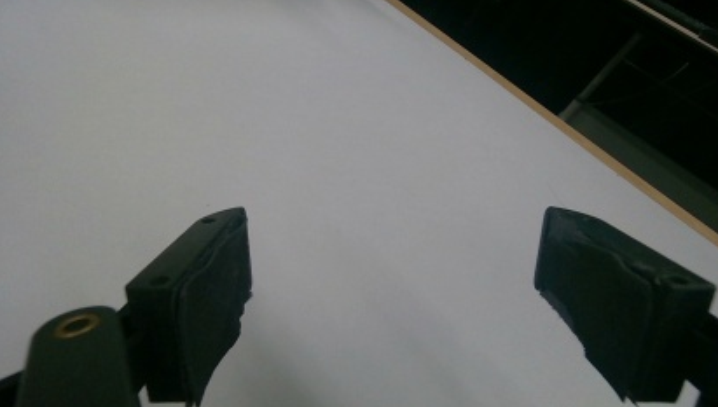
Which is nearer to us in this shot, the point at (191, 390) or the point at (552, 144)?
The point at (191, 390).
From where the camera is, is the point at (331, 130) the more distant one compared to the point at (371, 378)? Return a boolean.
True
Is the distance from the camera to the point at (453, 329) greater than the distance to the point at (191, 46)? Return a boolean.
False
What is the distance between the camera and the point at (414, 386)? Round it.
15 cm.
